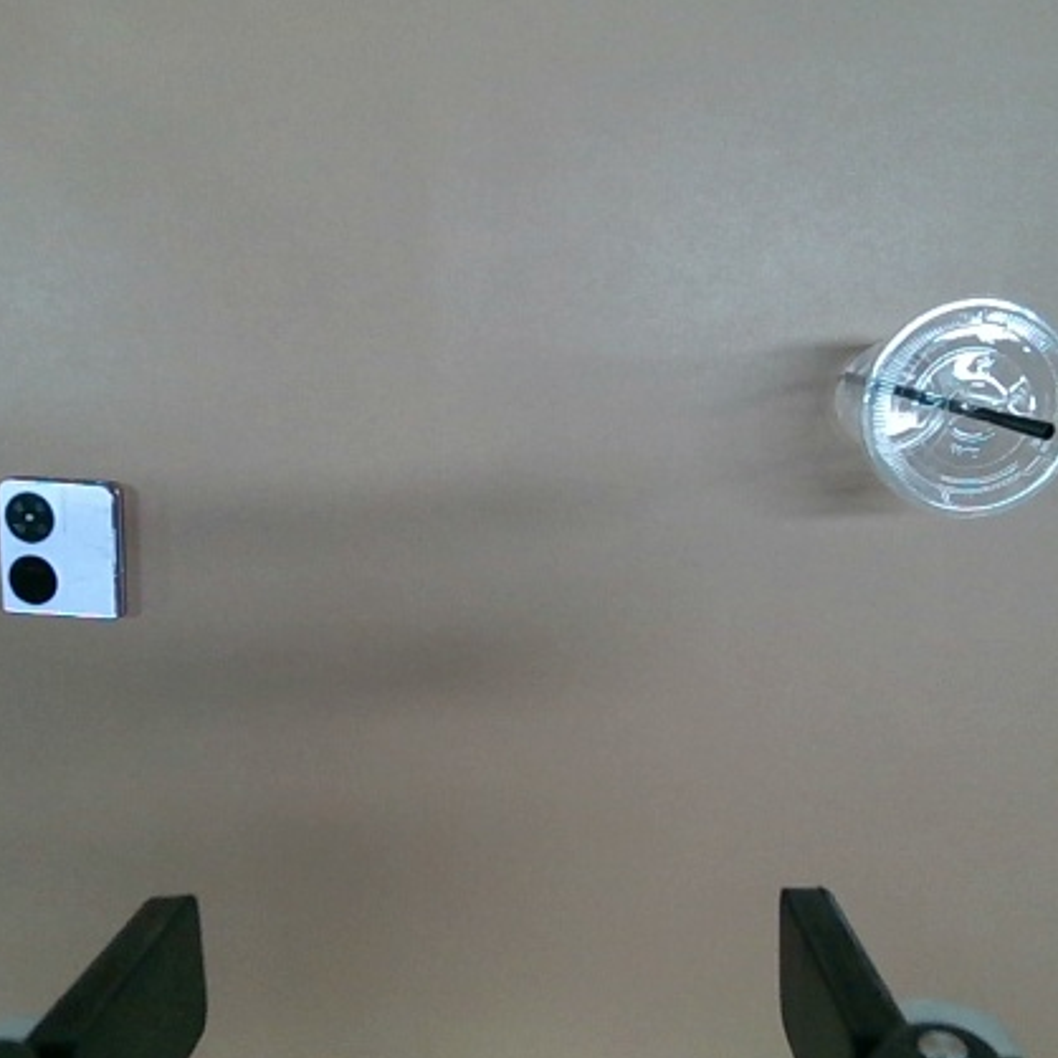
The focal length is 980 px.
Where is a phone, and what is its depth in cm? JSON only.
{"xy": [59, 522], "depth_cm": 60.2}
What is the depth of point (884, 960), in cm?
64.5
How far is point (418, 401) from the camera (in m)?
0.595
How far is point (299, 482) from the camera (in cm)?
60.8
